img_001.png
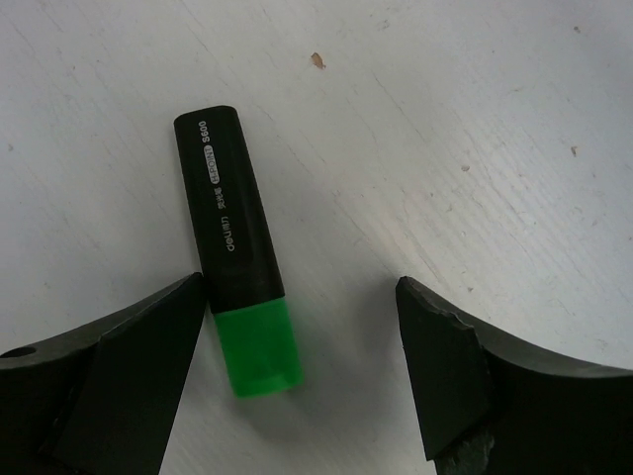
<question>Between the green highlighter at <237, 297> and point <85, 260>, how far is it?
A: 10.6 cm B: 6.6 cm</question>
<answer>B</answer>
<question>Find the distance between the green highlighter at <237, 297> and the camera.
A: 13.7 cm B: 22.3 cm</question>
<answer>A</answer>
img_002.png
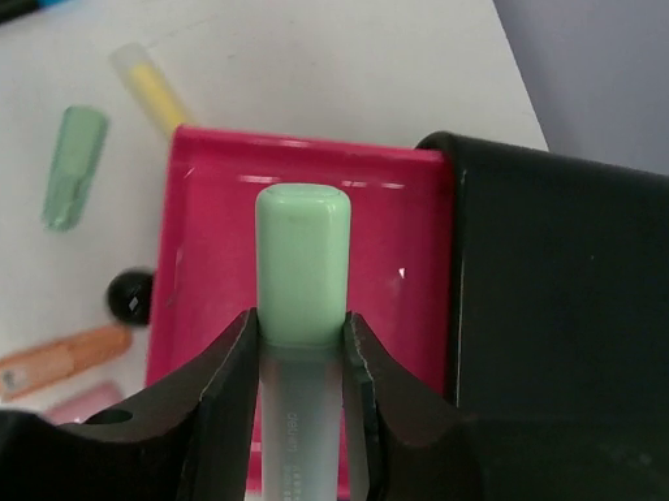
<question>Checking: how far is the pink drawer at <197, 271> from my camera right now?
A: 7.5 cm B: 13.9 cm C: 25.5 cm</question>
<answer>C</answer>
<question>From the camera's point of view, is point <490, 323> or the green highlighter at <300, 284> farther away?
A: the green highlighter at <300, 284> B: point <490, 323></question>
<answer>B</answer>
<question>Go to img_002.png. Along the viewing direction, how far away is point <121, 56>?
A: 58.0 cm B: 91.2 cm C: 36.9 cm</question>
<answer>C</answer>
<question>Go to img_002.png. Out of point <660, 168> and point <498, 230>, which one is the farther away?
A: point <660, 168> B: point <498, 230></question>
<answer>A</answer>
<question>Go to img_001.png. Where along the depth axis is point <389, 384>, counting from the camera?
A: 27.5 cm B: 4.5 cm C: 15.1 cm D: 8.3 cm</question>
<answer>C</answer>
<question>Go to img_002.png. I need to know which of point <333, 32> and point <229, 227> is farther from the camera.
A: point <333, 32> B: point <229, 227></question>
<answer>A</answer>
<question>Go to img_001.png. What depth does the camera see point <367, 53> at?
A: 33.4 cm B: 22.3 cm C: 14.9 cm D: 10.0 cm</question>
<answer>C</answer>
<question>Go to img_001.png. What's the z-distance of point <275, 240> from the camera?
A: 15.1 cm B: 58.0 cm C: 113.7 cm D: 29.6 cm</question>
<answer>A</answer>
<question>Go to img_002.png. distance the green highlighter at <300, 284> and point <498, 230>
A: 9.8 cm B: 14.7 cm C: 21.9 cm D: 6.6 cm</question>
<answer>B</answer>
